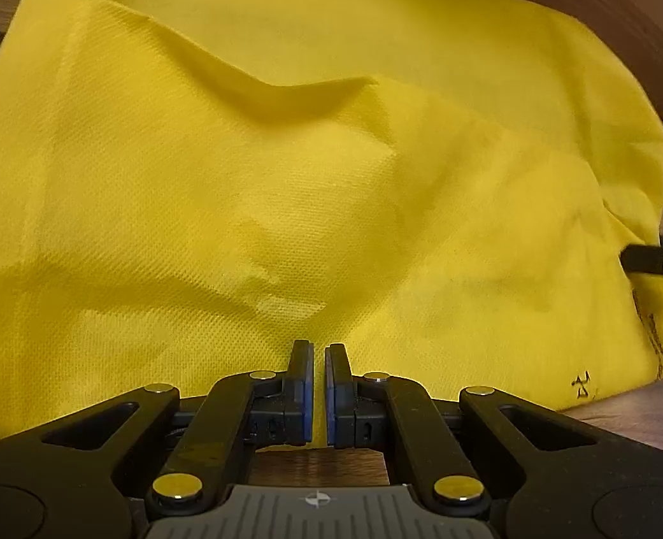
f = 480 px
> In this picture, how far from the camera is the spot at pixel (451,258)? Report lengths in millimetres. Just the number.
181
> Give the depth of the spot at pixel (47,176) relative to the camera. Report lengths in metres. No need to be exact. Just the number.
0.11
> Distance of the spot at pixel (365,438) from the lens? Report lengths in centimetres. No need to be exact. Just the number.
10
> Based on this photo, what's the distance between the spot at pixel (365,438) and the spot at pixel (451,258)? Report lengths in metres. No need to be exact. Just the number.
0.10
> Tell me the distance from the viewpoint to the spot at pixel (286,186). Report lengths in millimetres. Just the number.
152
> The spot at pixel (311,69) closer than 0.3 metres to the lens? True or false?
True
